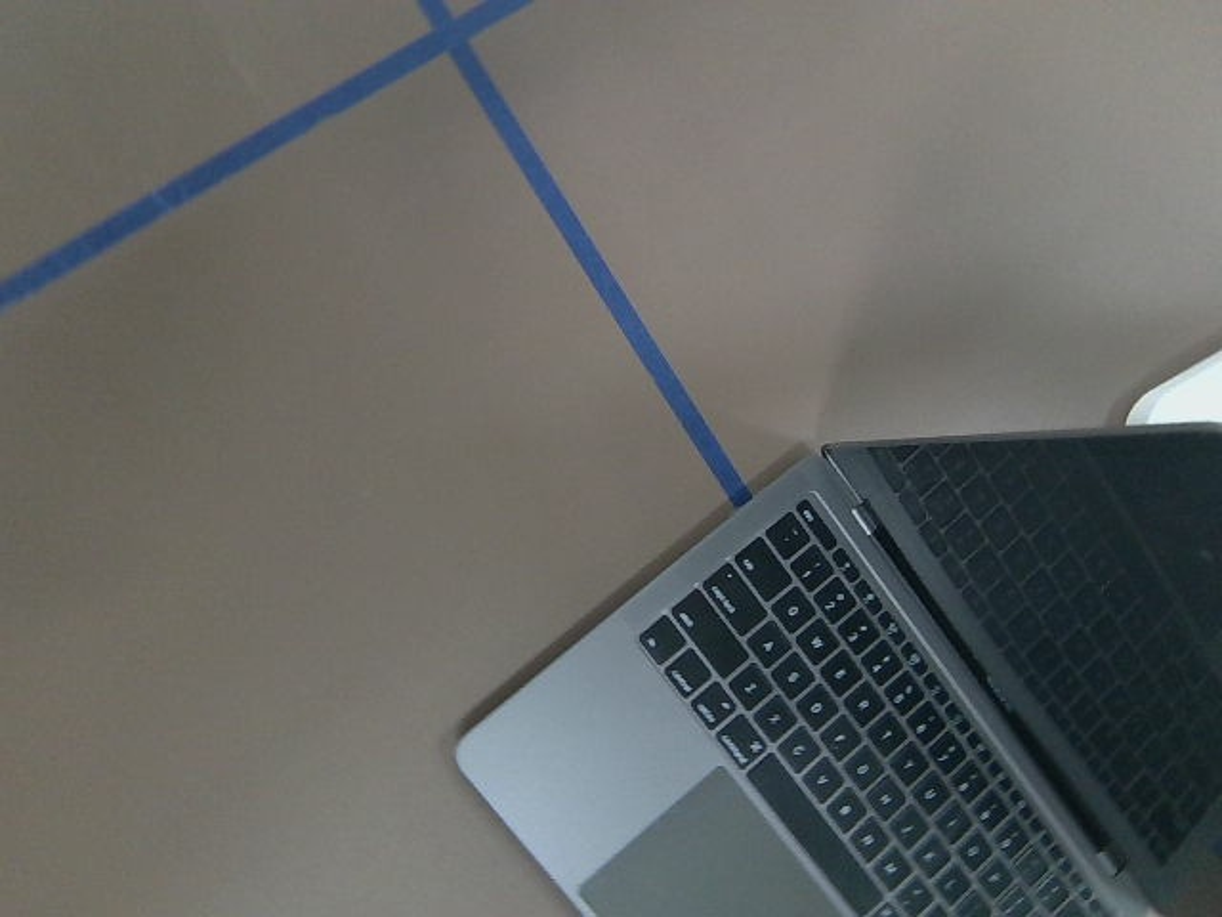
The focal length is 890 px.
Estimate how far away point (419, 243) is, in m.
0.378
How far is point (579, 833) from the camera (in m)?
0.395
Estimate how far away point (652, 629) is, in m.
0.397
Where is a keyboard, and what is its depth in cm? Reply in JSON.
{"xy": [783, 650], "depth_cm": 40.9}
